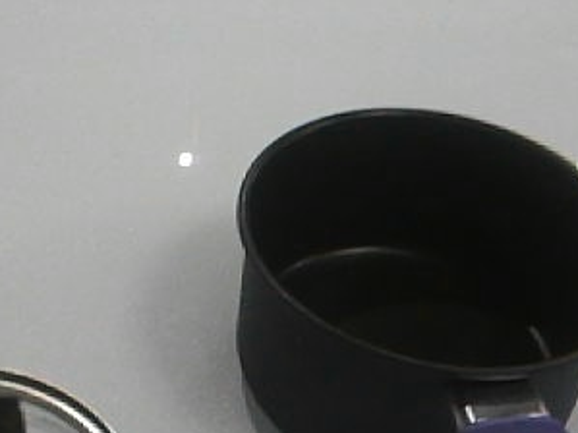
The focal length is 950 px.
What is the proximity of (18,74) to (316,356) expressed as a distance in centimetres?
35.1

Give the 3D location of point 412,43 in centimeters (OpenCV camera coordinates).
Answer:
(9.2, -12.8, 70.7)

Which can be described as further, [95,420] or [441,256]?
[441,256]

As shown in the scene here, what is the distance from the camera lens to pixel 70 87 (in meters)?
0.613

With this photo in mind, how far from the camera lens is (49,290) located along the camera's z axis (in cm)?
46.9

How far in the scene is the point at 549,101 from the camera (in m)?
0.664

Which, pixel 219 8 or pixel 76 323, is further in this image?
pixel 219 8

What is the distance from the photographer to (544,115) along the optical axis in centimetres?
64.9

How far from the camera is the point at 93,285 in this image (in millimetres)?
474

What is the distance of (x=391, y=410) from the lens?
353mm

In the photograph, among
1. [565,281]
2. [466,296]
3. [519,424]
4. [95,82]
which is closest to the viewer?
[519,424]

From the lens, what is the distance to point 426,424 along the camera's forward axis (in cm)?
35.2

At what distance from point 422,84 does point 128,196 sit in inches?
9.45

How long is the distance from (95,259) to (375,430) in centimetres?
19.2

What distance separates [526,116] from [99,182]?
0.960 ft

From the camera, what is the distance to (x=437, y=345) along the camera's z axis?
458 mm

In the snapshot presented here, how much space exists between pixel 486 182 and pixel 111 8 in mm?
354

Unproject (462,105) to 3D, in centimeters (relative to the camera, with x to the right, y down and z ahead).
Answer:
(11.9, -7.6, 64.8)

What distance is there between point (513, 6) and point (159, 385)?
1.591ft

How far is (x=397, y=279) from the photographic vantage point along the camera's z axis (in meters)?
0.493

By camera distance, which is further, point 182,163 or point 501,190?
point 182,163

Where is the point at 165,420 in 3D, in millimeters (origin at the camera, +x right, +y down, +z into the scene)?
(-54, 89, 412)

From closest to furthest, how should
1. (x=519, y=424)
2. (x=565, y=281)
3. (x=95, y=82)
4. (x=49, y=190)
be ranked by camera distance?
(x=519, y=424), (x=565, y=281), (x=49, y=190), (x=95, y=82)
